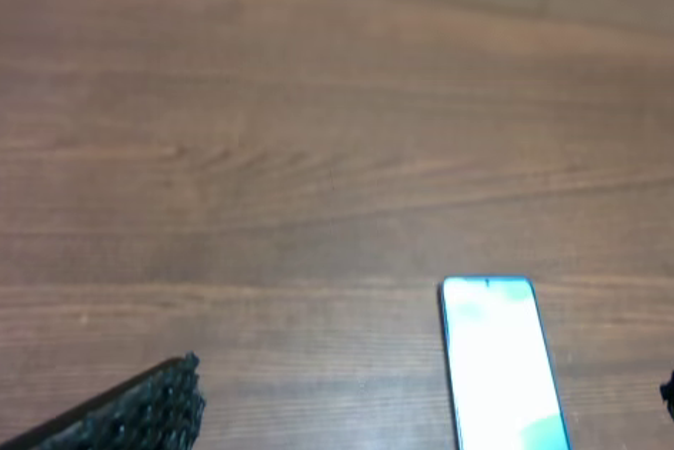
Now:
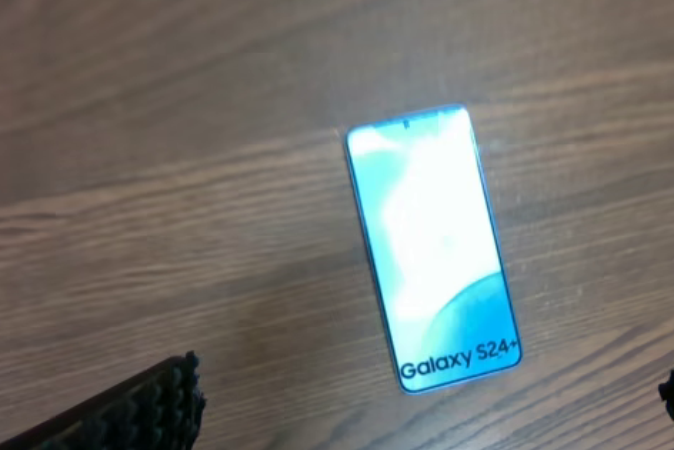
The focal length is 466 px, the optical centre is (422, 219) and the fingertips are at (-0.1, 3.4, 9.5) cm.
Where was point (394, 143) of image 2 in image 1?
[478, 295]
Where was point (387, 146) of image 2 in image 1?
[473, 296]
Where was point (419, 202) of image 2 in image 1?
[494, 343]
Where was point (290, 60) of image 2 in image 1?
[405, 227]
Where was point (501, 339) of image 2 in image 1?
out of view
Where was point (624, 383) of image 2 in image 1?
out of view
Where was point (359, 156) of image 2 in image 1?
[450, 300]
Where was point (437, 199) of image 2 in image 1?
[509, 344]
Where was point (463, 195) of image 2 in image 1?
[529, 344]
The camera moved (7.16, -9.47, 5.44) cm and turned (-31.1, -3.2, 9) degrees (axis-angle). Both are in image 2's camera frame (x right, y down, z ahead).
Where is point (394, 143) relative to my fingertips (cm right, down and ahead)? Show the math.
In image 1: (478, 295)
Lens distortion: small
Corrected for the turn = (478, 295) rotated by (31.1, 3.2, -9) degrees = (501, 20)
Disparity in y = 20 − 143 = -123 px
Pixels from centre = 20 − 219 = -199 px
Depth = (focal length × move down − pixels from centre × move ahead) / disparity = (466 × (-9.47) − (-199) × 5.44) / (-123) = (-4413.02 − (-1082.56)) / (-123) = -3330.46 / (-123) = 27.1 cm
Right of the camera = (x − centre x) × depth / focal length = (394 − 422) × 27.1 / 466 = -1.6 cm
Down from the camera = (y − centre y) × depth / focal length = (143 − 219) × 27.1 / 466 = -4.4 cm
From the fingertips = (right, down, depth) − fingertips = (-1.6, -4.4, 27.1) − (-0.1, 3.4, 9.5) = (-1.5, -7.8, 17.6) cm
Is that point where the fingertips would close? no
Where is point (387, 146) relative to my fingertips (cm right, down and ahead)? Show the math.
In image 1: (473, 296)
Lens distortion: small
Corrected for the turn = (473, 296) rotated by (31.1, 3.2, -9) degrees = (495, 22)
Disparity in y = 22 − 146 = -124 px
Pixels from centre = 22 − 219 = -197 px
Depth = (focal length × move down − pixels from centre × move ahead) / disparity = (466 × (-9.47) − (-197) × 5.44) / (-124) = (-4413.02 − (-1071.68)) / (-124) = -3341.34 / (-124) = 26.9 cm
Right of the camera = (x − centre x) × depth / focal length = (387 − 422) × 26.9 / 466 = -2.0 cm
Down from the camera = (y − centre y) × depth / focal length = (146 − 219) × 26.9 / 466 = -4.2 cm
From the fingertips = (right, down, depth) − fingertips = (-2.0, -4.2, 26.9) − (-0.1, 3.4, 9.5) = (-1.9, -7.6, 17.4) cm
Is that point where the fingertips would close? no
